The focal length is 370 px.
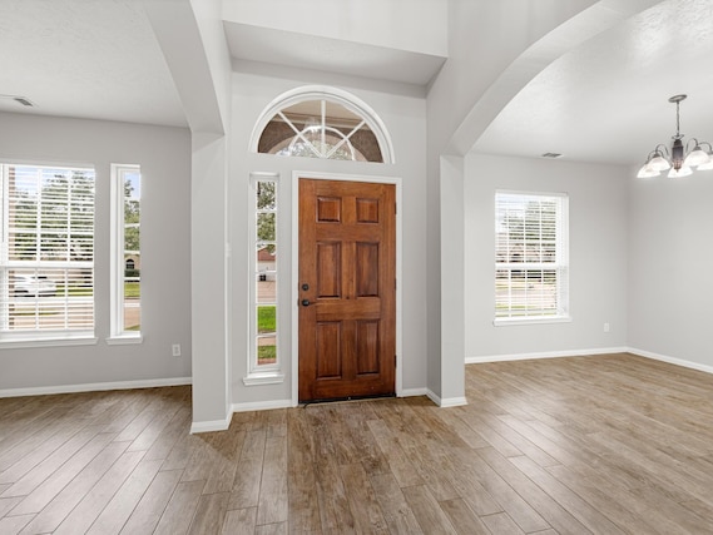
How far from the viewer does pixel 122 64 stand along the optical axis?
300 centimetres

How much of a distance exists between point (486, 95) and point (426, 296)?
189cm

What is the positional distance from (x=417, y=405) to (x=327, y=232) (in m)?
1.83

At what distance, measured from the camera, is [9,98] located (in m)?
3.58

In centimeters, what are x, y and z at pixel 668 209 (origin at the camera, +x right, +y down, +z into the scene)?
(438, -81, 494)

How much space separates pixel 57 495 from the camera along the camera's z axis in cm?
219

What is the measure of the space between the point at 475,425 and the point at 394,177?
2.37m

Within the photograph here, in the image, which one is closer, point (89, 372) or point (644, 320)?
point (89, 372)

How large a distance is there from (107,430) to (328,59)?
11.9ft

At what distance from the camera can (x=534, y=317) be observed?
5.29 metres

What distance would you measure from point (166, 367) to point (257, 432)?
187cm

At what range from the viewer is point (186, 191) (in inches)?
165

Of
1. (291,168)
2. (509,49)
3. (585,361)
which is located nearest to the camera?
(509,49)

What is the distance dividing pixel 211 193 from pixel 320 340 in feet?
5.26

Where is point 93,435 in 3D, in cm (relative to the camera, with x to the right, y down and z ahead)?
(-205, 131, 297)

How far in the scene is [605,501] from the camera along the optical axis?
1.97 meters

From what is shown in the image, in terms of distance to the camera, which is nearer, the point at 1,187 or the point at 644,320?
the point at 1,187

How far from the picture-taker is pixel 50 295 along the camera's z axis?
4080 mm

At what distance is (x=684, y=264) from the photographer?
4754mm

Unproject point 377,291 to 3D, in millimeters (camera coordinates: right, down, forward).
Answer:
(217, 235, 3619)

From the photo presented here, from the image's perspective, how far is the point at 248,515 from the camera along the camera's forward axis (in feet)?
6.42

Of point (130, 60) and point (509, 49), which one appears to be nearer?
point (509, 49)

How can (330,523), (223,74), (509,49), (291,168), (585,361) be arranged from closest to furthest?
(330,523) → (509,49) → (223,74) → (291,168) → (585,361)
